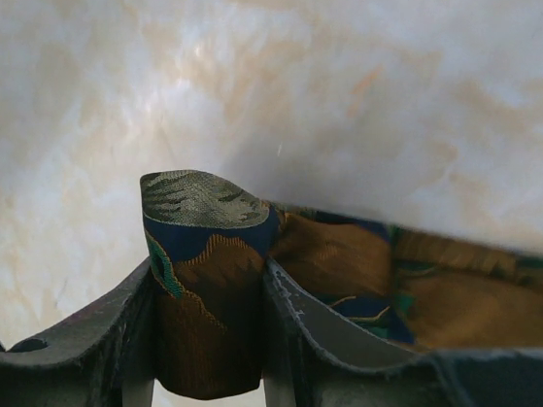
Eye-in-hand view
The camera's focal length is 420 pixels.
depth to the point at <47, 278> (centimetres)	21.9
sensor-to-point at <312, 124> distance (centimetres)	18.1
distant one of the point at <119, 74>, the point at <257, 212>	point at <119, 74>
